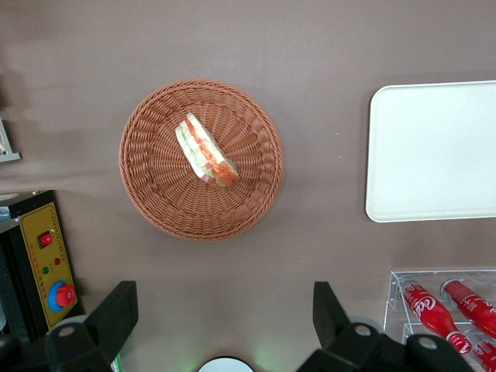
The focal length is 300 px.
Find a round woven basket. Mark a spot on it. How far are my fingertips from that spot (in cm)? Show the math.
Where the fingertips would meet: pixel (227, 286), depth ≈ 16.3 cm
Round woven basket: pixel (184, 207), depth ≈ 60.2 cm
Ahead = object depth - fingertip depth = 60.2 - 16.3 = 43.9 cm
Right of the fingertips ≈ -11.8 cm
Down from the fingertips ≈ -1.8 cm
Distance = √(ahead² + right² + down²) = √(43.9² + (-11.8)² + (-1.8)²) = 45.5 cm
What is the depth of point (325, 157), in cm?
58.8
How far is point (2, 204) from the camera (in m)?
0.502
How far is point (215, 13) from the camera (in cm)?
52.6
